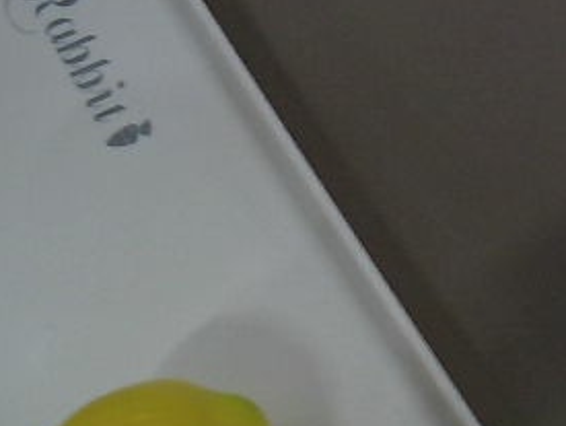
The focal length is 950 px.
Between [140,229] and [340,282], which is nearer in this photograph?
[340,282]

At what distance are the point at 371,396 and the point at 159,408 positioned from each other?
6.4 centimetres

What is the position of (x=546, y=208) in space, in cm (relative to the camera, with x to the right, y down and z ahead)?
(6.9, -0.1, 25.0)

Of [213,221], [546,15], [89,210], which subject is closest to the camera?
[546,15]

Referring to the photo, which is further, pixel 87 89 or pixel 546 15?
pixel 87 89

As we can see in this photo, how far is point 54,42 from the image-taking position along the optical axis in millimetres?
336

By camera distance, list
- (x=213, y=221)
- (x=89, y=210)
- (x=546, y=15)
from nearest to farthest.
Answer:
(x=546, y=15), (x=213, y=221), (x=89, y=210)

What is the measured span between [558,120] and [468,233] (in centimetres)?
3.8

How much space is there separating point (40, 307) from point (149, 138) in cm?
6.6

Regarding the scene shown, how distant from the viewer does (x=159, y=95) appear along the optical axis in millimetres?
311

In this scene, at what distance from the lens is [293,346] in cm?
26.9

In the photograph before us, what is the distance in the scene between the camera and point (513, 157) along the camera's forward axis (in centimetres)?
25.7

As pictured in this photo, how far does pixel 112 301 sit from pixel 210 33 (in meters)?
0.09

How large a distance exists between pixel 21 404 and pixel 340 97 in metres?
0.14

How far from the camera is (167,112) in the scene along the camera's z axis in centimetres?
30.8

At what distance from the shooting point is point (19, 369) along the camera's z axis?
12.17 inches

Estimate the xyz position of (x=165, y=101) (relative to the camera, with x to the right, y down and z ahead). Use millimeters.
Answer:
(-37, -35, 309)

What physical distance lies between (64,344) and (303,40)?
12.1 centimetres

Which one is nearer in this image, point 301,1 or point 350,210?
point 350,210

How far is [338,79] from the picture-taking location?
0.938ft

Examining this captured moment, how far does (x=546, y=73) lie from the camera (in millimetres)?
259

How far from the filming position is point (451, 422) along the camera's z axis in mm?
244

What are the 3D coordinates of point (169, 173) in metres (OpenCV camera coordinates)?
(-0.036, -0.012, 0.302)
